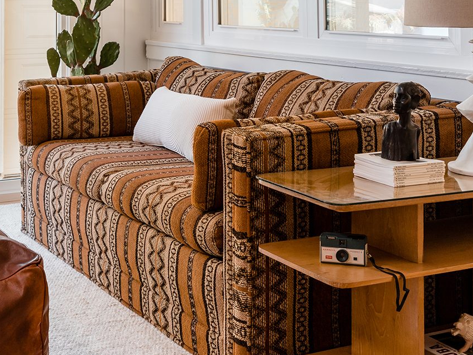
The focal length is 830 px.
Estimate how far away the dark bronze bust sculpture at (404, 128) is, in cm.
213.1
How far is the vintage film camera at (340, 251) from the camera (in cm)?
203.1
